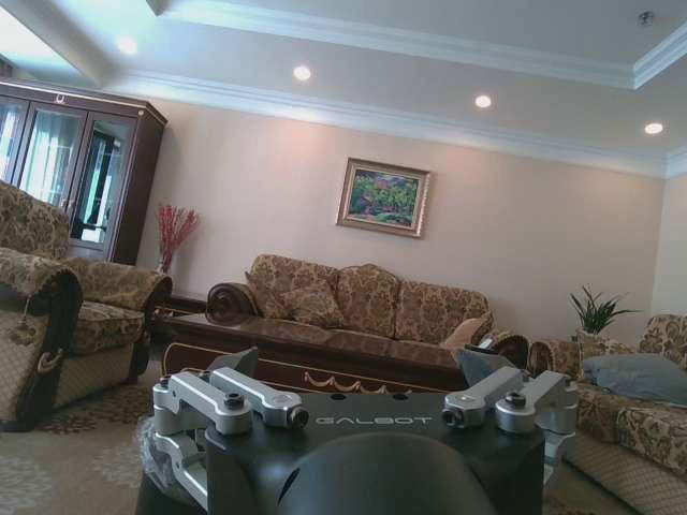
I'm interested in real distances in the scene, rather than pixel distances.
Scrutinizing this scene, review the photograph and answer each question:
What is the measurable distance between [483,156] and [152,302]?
314.6 cm

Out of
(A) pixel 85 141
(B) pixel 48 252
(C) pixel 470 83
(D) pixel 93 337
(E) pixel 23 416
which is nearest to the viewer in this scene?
(E) pixel 23 416

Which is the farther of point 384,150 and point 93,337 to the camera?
point 384,150

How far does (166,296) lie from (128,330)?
55.2cm

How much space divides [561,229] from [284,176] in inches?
103.98

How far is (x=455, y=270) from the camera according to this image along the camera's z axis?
12.754ft

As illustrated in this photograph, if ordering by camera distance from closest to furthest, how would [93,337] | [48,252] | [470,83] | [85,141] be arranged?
[93,337], [48,252], [470,83], [85,141]

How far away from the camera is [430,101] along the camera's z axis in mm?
3688

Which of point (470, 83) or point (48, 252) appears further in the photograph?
point (470, 83)

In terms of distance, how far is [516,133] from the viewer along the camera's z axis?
394.7 cm

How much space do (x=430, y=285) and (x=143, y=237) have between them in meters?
2.70

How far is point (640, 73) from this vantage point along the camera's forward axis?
114.15 inches

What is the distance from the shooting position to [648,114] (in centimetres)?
329.4

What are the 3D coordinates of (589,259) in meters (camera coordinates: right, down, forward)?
(2.327, -0.012, 3.867)

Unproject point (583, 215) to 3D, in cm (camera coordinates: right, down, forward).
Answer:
(229.2, -42.5, 391.1)

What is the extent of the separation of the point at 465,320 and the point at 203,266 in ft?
7.89

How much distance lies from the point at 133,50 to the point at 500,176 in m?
3.52

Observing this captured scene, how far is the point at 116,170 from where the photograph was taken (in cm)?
366.0

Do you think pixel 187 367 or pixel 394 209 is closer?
pixel 187 367

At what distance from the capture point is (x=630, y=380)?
2135 mm

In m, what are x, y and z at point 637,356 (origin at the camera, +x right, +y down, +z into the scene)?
(1.638, 0.530, 2.285)

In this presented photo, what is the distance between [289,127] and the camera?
4031 mm

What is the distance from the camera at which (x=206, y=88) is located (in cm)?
405.9
